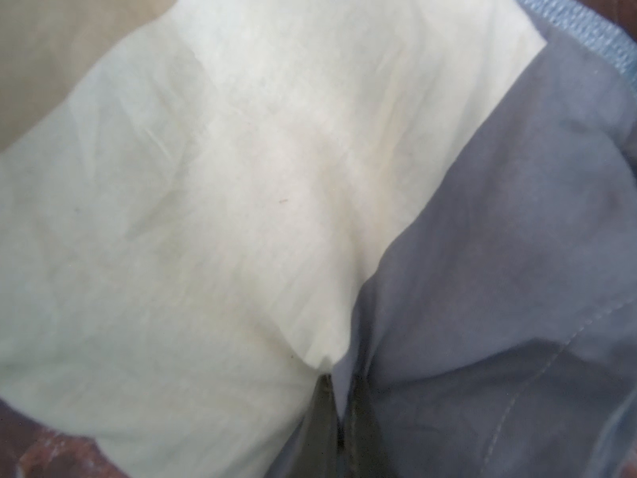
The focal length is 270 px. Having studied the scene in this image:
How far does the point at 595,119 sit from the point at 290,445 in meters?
0.131

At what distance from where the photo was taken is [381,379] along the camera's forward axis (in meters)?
0.083

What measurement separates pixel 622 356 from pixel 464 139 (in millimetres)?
74

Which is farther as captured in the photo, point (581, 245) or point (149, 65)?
point (149, 65)

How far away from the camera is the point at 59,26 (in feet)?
0.295

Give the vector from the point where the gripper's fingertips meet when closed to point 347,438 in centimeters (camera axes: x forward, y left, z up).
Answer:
(-2.5, 0.1, 0.1)

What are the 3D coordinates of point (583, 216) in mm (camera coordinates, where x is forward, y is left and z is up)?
(67, -73, 6)

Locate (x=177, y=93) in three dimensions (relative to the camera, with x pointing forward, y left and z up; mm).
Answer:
(87, 43, 42)

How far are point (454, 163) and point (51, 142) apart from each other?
4.91 inches

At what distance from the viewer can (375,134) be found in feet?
0.271

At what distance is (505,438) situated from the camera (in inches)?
2.89

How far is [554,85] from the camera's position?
7.4 centimetres

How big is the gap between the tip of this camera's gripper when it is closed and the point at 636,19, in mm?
191

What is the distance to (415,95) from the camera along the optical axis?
0.080m

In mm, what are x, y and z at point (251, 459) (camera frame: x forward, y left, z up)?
(82, 20, -61)

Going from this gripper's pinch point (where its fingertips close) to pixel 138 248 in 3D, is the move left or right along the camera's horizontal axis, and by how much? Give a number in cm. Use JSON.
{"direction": "left", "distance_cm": 6.3}

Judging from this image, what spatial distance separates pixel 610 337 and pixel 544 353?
0.017 m

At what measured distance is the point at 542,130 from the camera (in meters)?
0.074

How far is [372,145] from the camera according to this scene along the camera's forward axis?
0.083 meters

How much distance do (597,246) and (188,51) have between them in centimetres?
13.1

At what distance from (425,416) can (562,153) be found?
8.4 cm

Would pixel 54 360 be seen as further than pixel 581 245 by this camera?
Yes

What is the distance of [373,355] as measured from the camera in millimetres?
84
